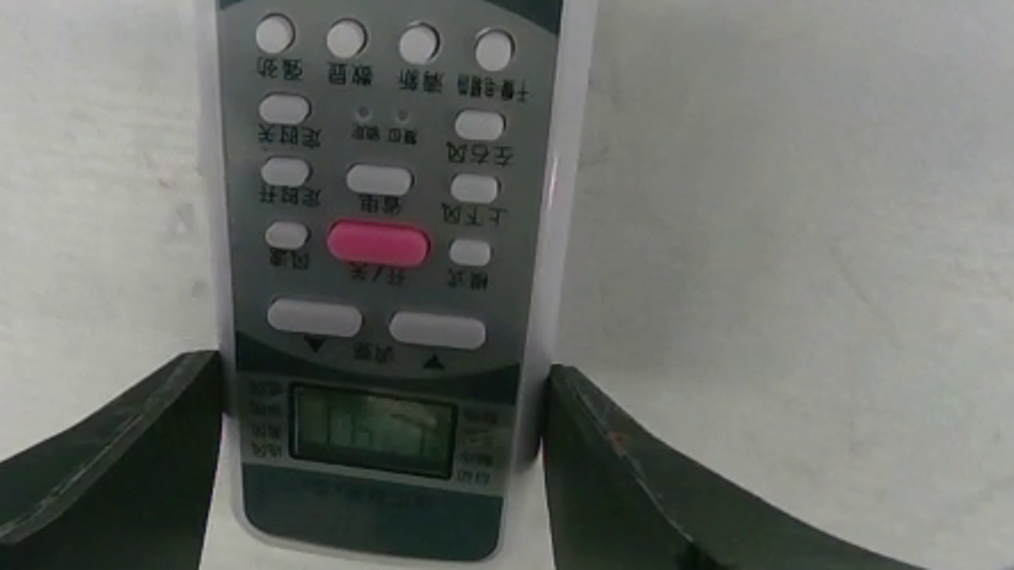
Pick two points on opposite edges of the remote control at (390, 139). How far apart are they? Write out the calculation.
True span ≈ 5.1 cm
Opposite edges: (204, 139), (577, 139)
Apparent span = 577 − 204 = 373 px
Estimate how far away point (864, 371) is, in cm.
15.6
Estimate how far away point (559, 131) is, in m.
0.12
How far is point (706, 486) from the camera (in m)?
0.09
